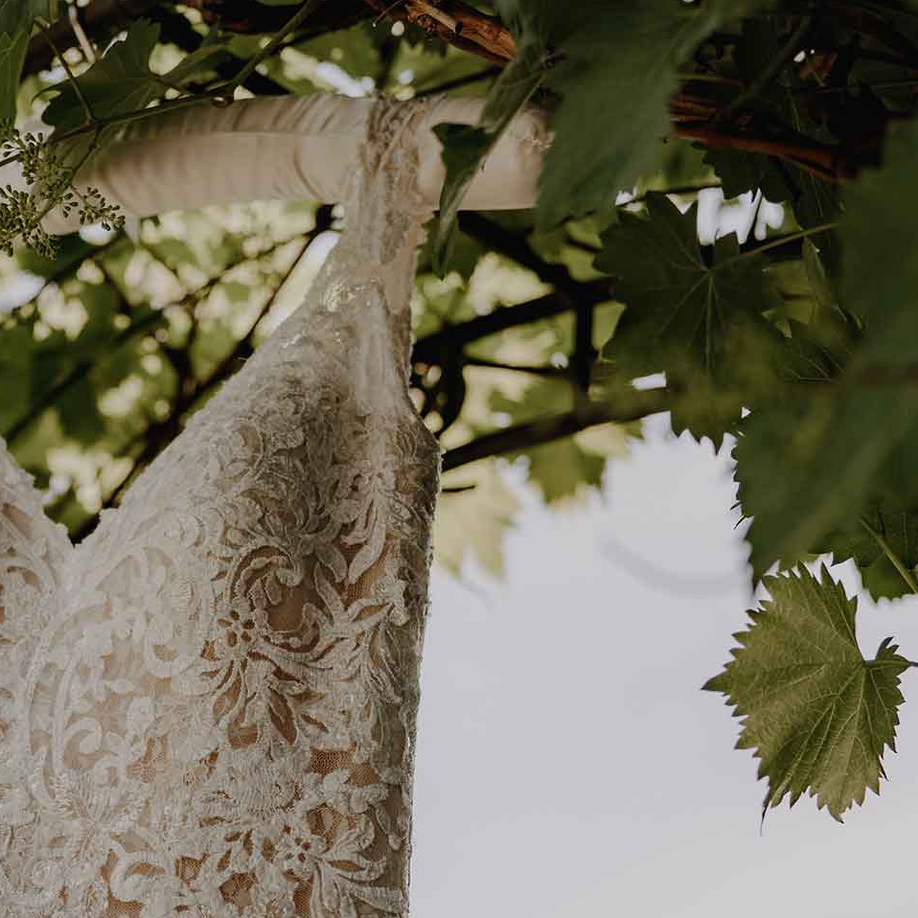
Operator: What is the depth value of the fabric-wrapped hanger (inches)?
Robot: 40.2
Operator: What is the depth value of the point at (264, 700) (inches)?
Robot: 36.9
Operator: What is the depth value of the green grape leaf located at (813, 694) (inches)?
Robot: 31.5
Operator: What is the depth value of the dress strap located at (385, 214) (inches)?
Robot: 38.1
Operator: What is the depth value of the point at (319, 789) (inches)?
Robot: 36.6
